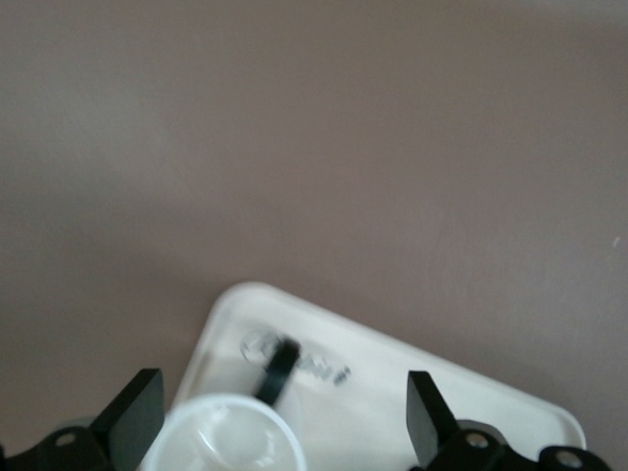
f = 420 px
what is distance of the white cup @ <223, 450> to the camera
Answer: ~319 mm
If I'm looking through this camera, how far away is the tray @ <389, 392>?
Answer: ~320 mm
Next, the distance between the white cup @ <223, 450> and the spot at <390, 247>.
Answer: ~205 mm
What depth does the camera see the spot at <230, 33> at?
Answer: ~333 mm
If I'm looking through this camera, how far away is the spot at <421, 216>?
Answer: ~327 mm
